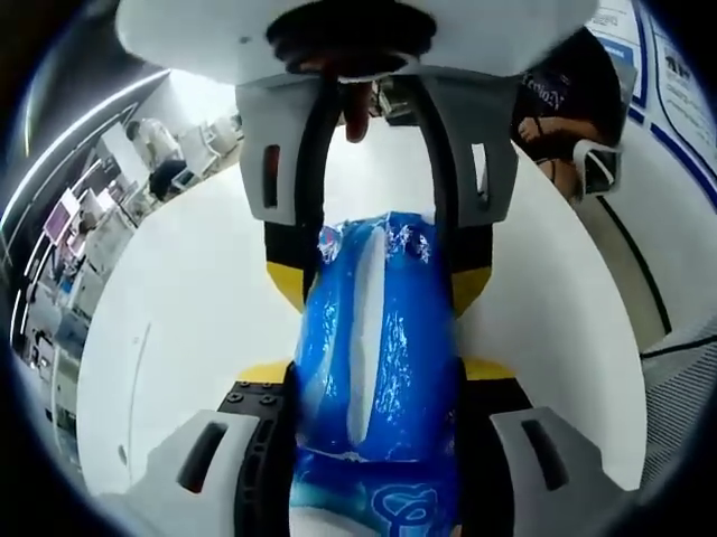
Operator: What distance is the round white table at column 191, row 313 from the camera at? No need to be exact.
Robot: 22 centimeters
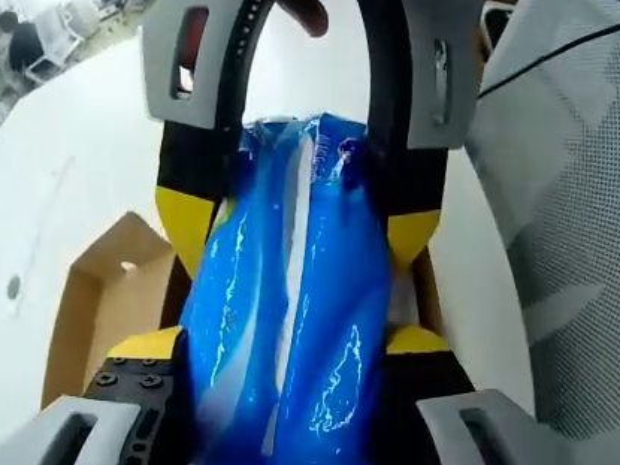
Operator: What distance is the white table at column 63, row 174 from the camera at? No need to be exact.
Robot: 40 centimeters
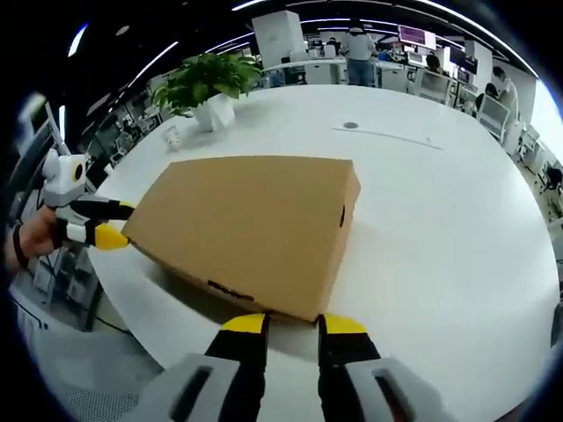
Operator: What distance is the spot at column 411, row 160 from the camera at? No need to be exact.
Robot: 30 centimeters
